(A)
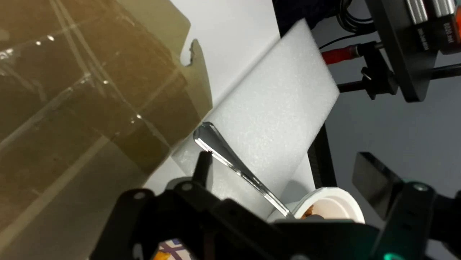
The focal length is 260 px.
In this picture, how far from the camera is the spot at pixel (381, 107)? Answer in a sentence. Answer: That's 1266 mm.
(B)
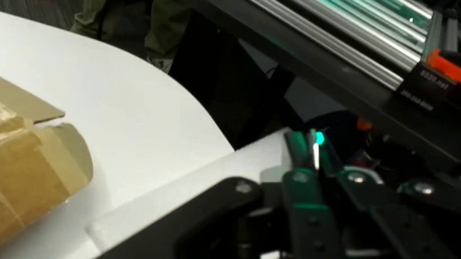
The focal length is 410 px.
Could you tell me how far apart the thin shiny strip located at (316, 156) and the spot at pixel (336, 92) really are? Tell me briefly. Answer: About 223 mm apart.
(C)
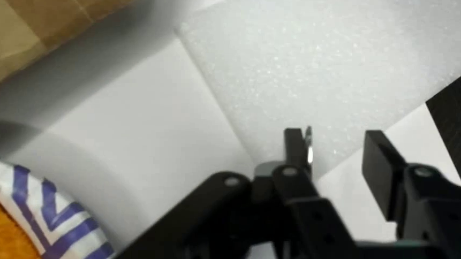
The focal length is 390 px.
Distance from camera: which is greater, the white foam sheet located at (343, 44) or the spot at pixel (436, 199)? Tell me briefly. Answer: Farther: the white foam sheet located at (343, 44)
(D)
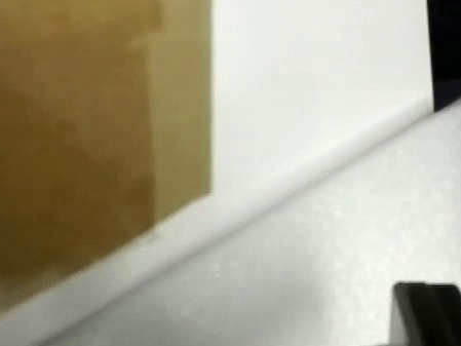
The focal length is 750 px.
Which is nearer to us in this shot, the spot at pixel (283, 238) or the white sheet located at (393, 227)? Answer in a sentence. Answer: The closer one is the spot at pixel (283, 238).
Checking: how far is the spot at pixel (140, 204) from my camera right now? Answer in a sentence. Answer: I'd estimate 163 mm.
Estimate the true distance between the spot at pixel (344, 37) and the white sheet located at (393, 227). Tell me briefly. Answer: About 60 mm apart.
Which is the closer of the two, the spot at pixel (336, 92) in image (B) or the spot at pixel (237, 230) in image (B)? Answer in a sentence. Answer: That's the spot at pixel (237, 230) in image (B).
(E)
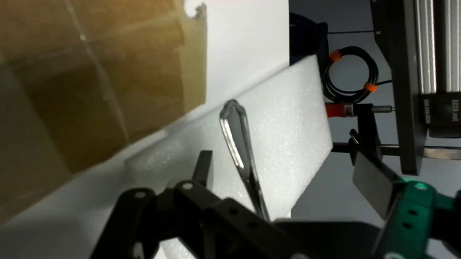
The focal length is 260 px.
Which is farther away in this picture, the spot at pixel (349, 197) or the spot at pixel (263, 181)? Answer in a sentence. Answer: The spot at pixel (349, 197) lies farther out.
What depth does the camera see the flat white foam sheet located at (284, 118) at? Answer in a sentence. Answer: The flat white foam sheet located at (284, 118) sits about 237 mm away.
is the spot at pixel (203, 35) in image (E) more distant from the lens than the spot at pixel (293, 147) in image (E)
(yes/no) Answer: no
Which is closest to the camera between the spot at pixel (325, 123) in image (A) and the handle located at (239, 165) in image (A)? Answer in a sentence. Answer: The handle located at (239, 165) in image (A) is closer to the camera.
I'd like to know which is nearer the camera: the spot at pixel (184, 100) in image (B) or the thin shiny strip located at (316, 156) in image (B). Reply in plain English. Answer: Looks like the thin shiny strip located at (316, 156) in image (B).
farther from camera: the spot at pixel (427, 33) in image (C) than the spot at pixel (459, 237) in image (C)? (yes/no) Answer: yes
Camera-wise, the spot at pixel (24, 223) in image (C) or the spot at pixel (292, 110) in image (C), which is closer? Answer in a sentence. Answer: The spot at pixel (24, 223) in image (C) is closer to the camera.
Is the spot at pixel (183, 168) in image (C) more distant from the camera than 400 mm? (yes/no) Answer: no
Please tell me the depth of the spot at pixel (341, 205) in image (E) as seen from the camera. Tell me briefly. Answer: Close to 1260 mm.
